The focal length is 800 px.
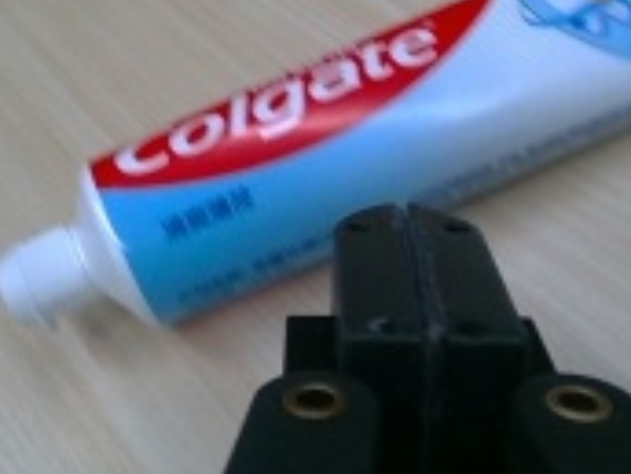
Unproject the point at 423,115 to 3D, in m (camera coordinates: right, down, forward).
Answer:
(0.022, -0.025, 0.161)

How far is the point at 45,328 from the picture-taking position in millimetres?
183

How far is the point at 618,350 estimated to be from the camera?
0.157m

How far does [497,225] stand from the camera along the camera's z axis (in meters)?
0.176

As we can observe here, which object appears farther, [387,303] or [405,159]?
[405,159]

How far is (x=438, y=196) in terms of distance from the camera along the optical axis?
167 mm

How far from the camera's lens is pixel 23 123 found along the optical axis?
22.2cm

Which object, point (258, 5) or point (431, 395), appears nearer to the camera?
point (431, 395)

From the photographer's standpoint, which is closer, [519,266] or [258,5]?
[519,266]

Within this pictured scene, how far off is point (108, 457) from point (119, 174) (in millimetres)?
58

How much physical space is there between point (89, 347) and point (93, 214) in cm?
3.8

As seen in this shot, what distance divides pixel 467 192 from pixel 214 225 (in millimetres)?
55

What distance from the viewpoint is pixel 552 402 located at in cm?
7.1

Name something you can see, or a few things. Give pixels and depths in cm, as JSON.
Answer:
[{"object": "tube", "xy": [464, 90], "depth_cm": 16.2}]

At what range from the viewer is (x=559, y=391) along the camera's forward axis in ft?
0.239

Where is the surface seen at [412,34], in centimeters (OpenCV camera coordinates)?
(2.1, -4.3, 16.9)

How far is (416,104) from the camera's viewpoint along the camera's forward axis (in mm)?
161

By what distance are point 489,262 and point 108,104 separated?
0.155 m
